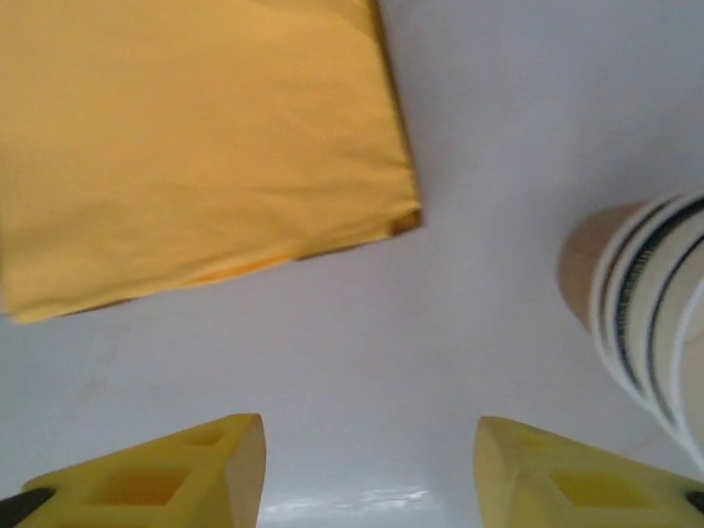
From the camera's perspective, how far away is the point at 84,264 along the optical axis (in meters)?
0.24

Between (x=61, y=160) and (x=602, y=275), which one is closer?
(x=602, y=275)

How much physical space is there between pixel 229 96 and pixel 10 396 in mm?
238

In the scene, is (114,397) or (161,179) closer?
(161,179)

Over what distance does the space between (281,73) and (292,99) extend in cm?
1.3

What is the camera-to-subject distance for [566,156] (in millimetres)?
254

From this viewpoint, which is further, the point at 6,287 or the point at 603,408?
the point at 603,408

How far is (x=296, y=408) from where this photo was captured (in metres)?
0.29

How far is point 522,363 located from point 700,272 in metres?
0.16

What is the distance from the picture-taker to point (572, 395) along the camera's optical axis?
0.890 feet

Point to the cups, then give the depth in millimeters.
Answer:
[679, 326], 121 millimeters

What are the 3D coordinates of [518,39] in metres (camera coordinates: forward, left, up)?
(0.249, -0.086, 0.116)

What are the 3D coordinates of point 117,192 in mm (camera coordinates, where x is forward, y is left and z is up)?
(239, 113, 35)

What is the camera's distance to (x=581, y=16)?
0.24m

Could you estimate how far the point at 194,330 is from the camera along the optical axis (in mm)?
290

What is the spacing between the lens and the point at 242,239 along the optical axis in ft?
0.76

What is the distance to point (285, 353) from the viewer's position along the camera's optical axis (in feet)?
0.94

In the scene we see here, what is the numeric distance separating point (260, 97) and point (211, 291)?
0.379 feet
